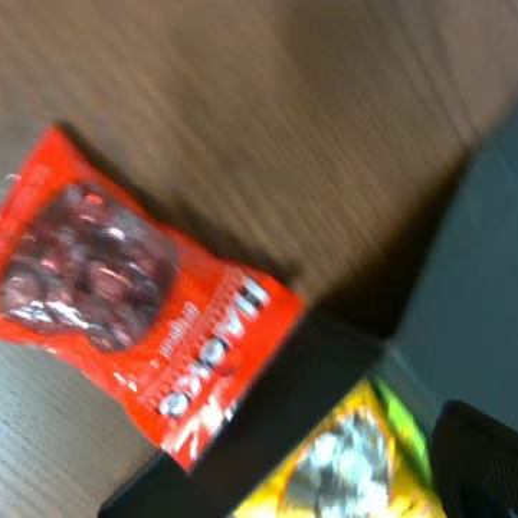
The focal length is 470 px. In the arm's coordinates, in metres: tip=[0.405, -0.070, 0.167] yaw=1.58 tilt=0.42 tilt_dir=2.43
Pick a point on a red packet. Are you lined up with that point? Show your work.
Red packet: pixel (79, 281)
Going straight down, the gripper lands at: (125, 287)
Offset right in the image ≈ -0.021 m
Offset up in the image ≈ 0.003 m
Image right, in the arm's axes = (cos(yaw), sin(yaw)) = (cos(1.58), sin(1.58)) = (-0.009, 1.000)
Image up, in the arm's axes = (-sin(yaw), cos(yaw)) = (-1.000, -0.009)
Move = offset right × image right + offset up × image up = -0.021 × (-0.009, 1.000) + 0.003 × (-1.000, -0.009) = (-0.003, -0.021) m
Goal = tip + move = (0.405, -0.070) + (-0.003, -0.021) = (0.402, -0.091) m
Length of the move = √((-0.003)² + (-0.021)²) = 0.021 m
Lined up (within 0.02 m)? 0.021 ≥ 0.02, so no
